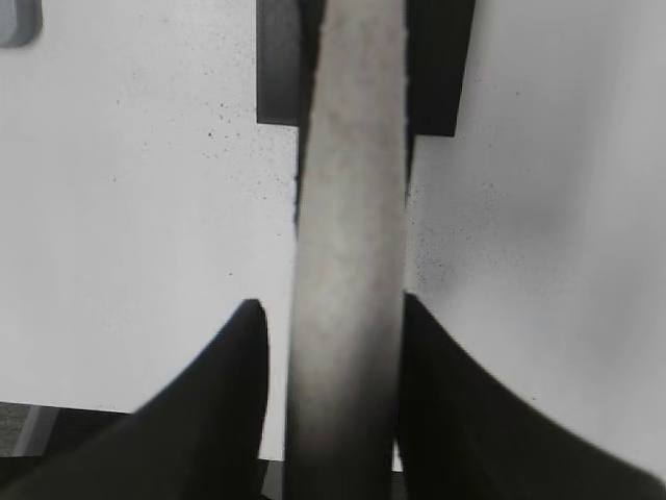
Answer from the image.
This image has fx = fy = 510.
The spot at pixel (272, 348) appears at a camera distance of 25.3 cm.
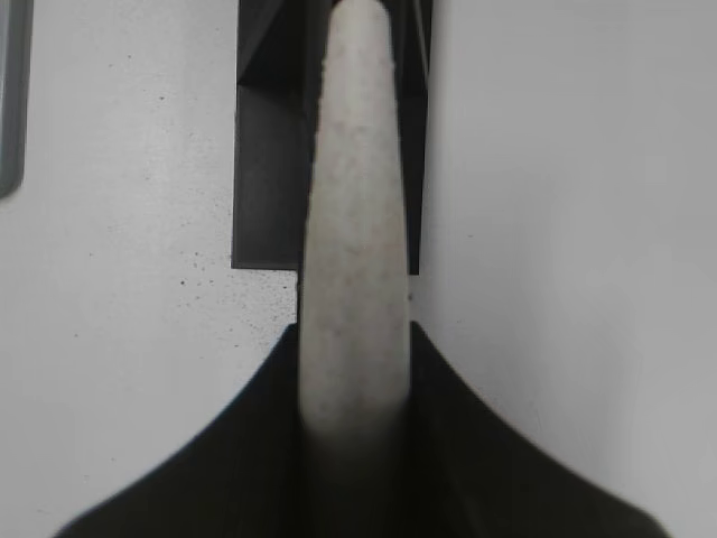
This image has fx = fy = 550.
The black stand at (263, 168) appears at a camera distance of 22.8 cm.
